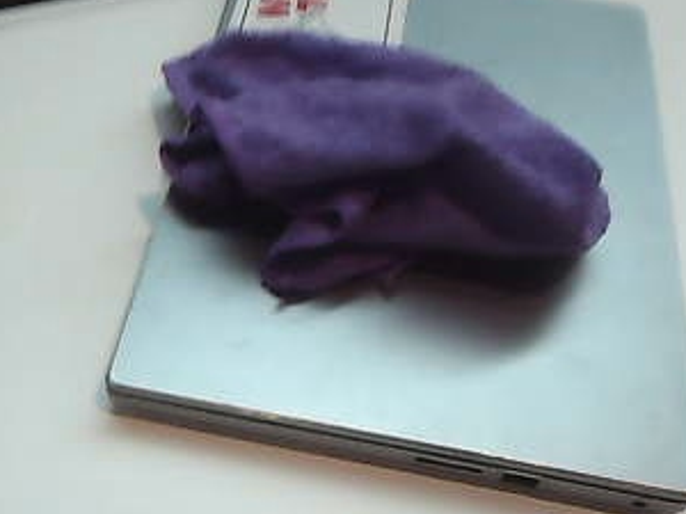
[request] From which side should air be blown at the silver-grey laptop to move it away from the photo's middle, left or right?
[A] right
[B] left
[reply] [B]
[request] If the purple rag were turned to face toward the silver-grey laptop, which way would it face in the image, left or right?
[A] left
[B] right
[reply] [B]
